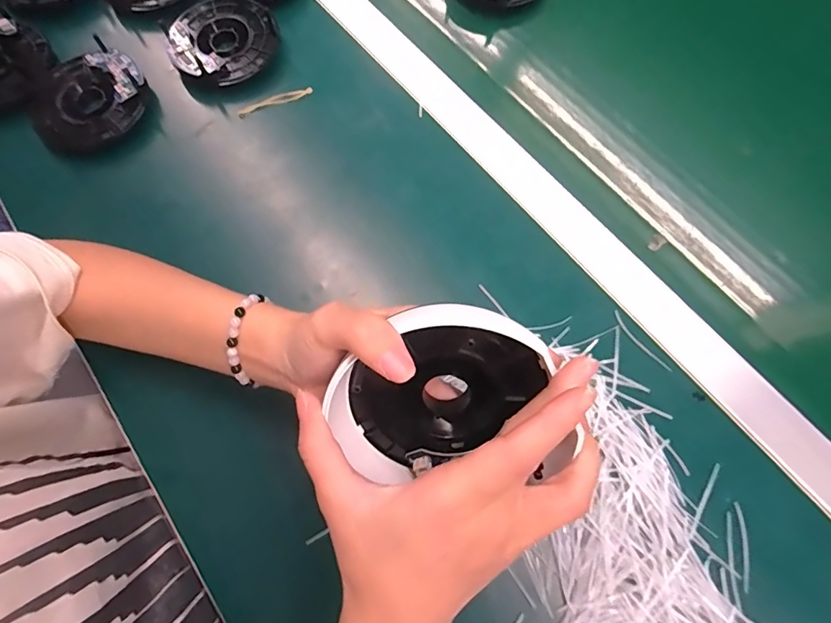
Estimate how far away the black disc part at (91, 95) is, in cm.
40.0
